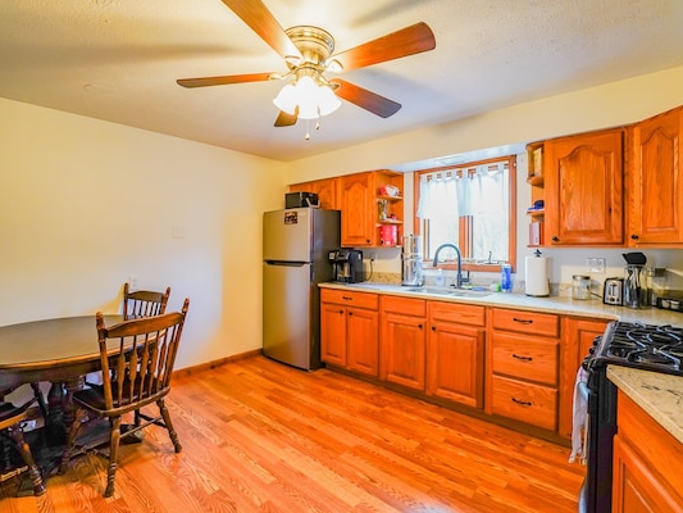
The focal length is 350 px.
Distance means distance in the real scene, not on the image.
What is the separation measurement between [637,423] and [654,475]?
0.44 ft

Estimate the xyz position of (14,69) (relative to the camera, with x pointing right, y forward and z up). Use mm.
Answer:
(-1933, 2028, 1101)

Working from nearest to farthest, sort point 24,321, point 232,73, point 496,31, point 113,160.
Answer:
point 496,31 → point 232,73 → point 24,321 → point 113,160

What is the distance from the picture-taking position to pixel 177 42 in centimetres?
178

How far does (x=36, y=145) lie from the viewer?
2.55 m

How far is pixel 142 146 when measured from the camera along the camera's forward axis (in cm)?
310

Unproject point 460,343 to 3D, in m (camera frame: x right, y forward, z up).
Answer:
(0.89, 2.63, -0.65)

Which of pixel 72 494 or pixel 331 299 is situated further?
pixel 331 299

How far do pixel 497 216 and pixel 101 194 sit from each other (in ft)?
11.1

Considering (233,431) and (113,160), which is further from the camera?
(113,160)

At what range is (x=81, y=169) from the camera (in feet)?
9.05

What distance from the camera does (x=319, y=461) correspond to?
6.74 feet

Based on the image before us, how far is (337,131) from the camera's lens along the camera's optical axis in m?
3.17

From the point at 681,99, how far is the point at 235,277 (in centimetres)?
377

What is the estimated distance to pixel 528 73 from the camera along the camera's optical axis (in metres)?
2.13

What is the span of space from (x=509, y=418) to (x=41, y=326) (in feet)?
10.6

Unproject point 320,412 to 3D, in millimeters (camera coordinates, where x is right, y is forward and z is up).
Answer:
(-160, 2658, -1191)

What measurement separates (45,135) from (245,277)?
6.88 ft

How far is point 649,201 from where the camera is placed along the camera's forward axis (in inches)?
81.3

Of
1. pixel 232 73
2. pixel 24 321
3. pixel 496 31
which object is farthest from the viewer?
pixel 24 321

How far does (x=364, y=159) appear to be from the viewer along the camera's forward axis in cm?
357

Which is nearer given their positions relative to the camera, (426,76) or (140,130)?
(426,76)

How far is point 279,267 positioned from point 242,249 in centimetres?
49
